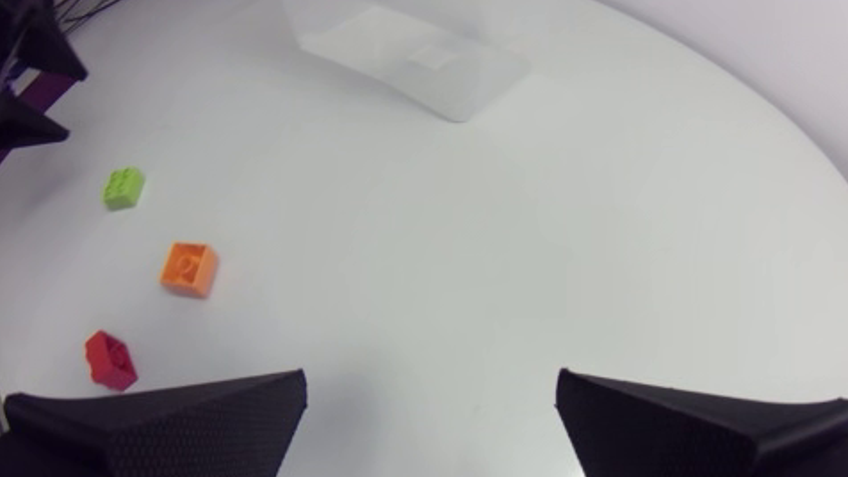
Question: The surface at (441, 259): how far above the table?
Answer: 0 mm

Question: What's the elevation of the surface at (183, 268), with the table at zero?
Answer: 15 mm

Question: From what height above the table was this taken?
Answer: 236 mm

